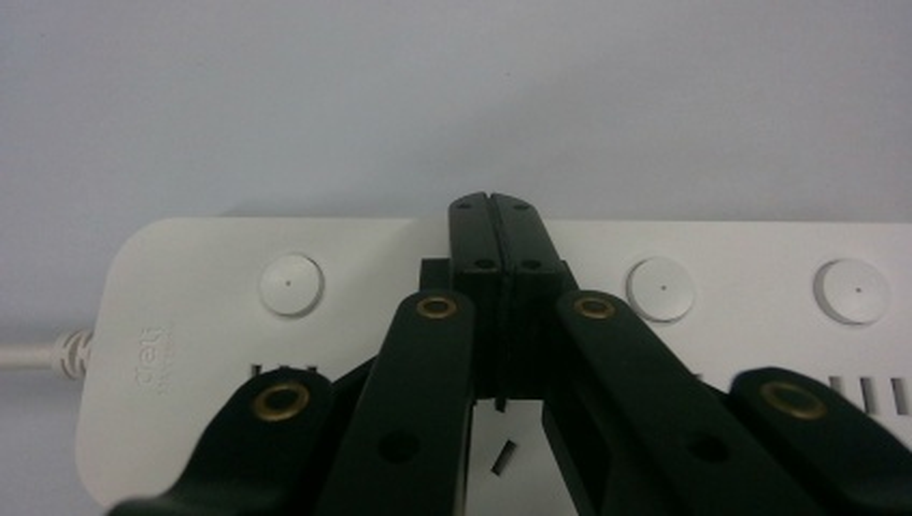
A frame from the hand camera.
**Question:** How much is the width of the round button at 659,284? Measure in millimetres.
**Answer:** 15 millimetres.

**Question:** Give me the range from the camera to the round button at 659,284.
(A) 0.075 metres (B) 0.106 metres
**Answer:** B

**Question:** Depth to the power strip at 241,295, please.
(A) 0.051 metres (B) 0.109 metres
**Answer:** B

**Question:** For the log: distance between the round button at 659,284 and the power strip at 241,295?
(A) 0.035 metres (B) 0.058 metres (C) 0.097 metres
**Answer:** C

